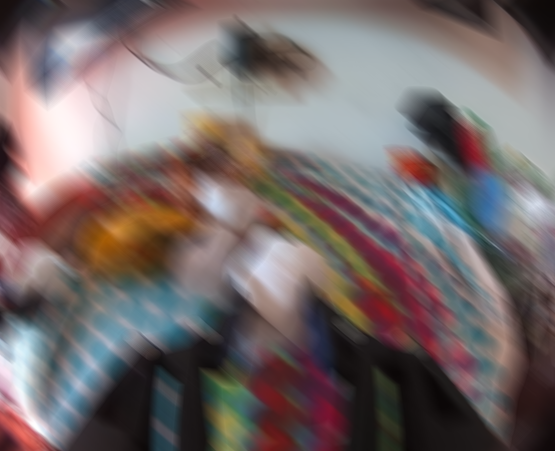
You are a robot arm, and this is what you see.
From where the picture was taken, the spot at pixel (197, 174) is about 230 millimeters away.
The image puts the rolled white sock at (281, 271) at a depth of 115 millimeters.
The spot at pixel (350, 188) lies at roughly 292 millimeters from the camera.
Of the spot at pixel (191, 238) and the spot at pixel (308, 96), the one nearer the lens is the spot at pixel (191, 238).
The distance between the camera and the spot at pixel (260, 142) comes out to 342 millimeters.
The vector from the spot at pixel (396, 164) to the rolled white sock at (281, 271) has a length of 318 millimeters.
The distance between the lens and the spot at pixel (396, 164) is 314 millimeters.
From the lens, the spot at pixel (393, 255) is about 195 millimeters away.
